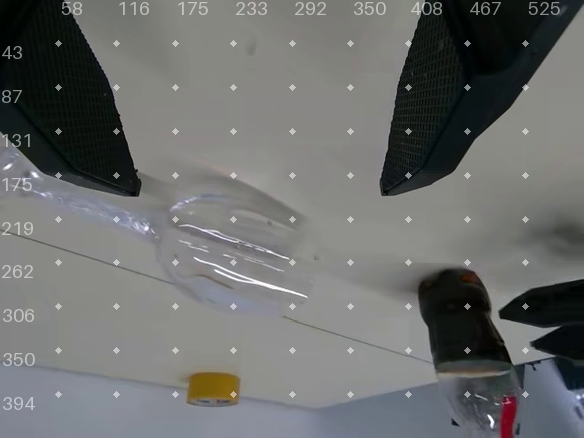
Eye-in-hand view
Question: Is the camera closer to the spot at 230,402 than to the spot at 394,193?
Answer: no

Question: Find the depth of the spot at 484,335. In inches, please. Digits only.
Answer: 11.3

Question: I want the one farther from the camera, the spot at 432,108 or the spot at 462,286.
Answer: spot at 462,286

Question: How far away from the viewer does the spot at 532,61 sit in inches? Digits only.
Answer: 2.2

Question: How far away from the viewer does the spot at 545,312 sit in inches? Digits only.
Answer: 9.5

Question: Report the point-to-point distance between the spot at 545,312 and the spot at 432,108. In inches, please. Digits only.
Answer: 9.5

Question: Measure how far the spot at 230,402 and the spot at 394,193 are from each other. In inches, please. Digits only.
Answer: 23.4

